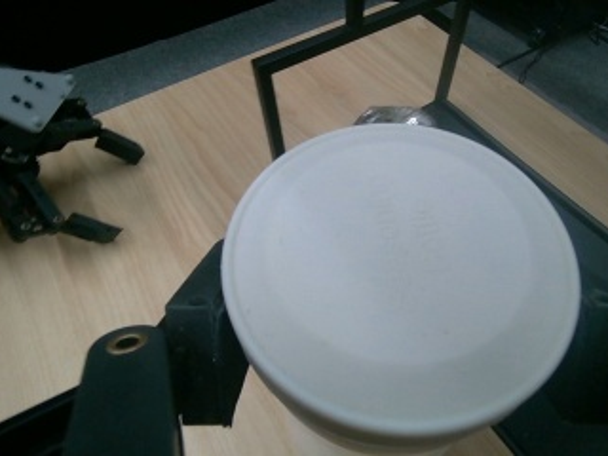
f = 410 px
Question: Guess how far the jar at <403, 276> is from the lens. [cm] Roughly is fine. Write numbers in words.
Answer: Seven centimetres.

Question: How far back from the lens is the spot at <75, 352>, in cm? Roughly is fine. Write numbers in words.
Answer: Thirty-two centimetres.

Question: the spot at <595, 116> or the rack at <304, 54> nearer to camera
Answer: The rack at <304, 54>.

